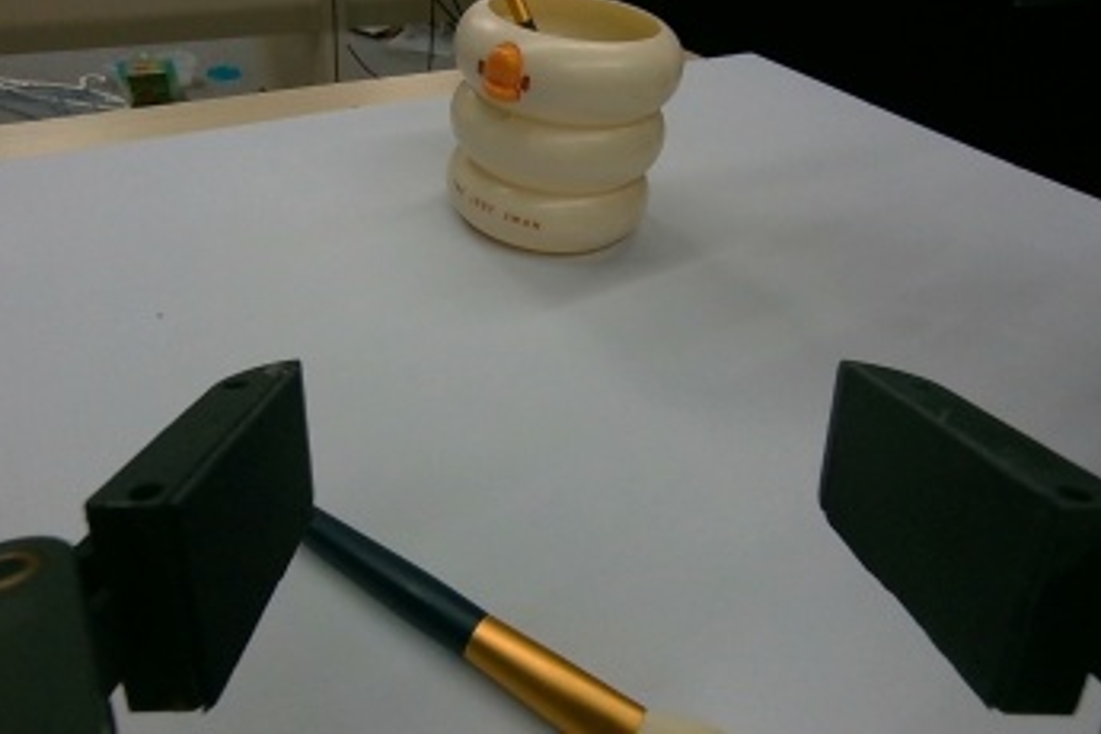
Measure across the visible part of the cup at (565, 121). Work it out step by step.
True size ~ 9.5 cm
Opposite edges: (450, 115), (661, 126)
Size in pixels = sqrt((661 - 450)**2 + (126 - 115)**2) = 211 px
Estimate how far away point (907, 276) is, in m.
0.36
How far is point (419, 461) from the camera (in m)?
0.23
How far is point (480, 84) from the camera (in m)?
0.29
